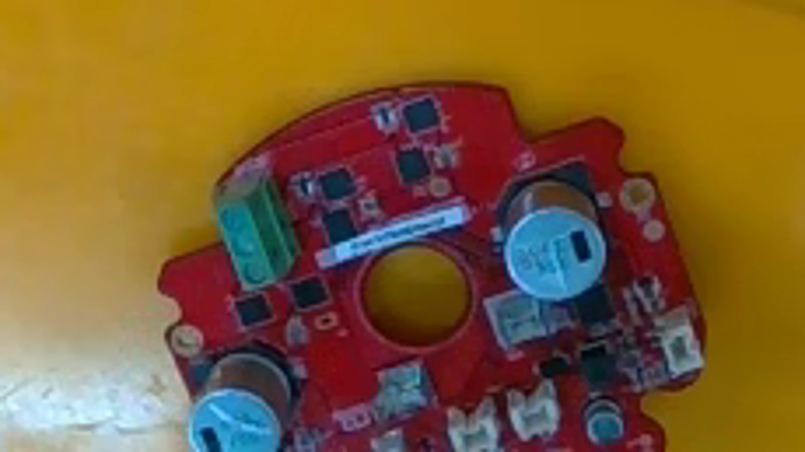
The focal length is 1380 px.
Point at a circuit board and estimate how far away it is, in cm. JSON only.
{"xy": [572, 285], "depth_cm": 22.2}
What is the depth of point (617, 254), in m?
0.237
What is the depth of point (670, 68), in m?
0.233
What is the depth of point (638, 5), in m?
0.229
